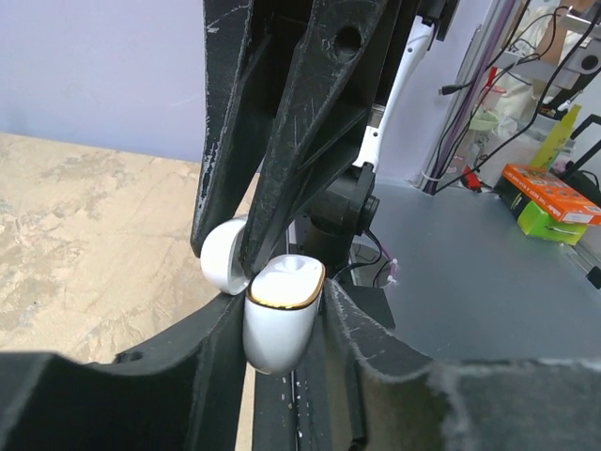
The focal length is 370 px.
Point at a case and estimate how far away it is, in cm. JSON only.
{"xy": [280, 329], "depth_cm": 11.1}
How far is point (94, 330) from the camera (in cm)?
35.6
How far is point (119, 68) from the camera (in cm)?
60.8
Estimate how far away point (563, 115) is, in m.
0.791
